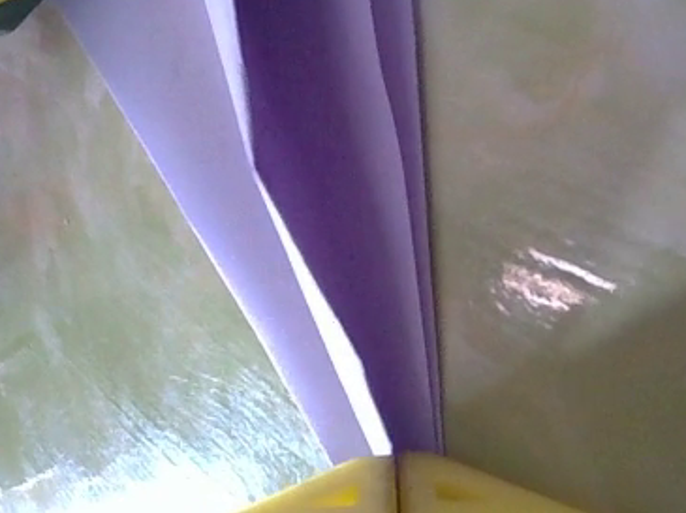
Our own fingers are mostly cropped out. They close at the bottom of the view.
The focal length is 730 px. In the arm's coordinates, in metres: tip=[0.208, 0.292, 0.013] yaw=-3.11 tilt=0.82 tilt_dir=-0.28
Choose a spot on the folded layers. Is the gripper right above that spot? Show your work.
Folded layers: pixel (343, 126)
Spot straight below the gripper: (415, 478)
Offset right in the image ≈ -0.010 m
Offset up in the image ≈ 0.045 m
Image right, in the arm's axes = (cos(yaw), sin(yaw)) = (cos(-3.11), sin(-3.11)) = (-1.000, -0.032)
Image up, in the arm's axes = (-sin(yaw), cos(yaw)) = (0.032, -1.000)
Move = offset right × image right + offset up × image up = -0.010 × (-1.000, -0.032) + 0.045 × (0.032, -1.000) = (0.011, -0.045) m
Target = tip + move = (0.208, 0.292) + (0.011, -0.045) = (0.219, 0.247) m
Length of the move = √(0.011² + (-0.045)²) = 0.046 m
Lined up (within 0.02 m)? 0.046 ≥ 0.02, so no
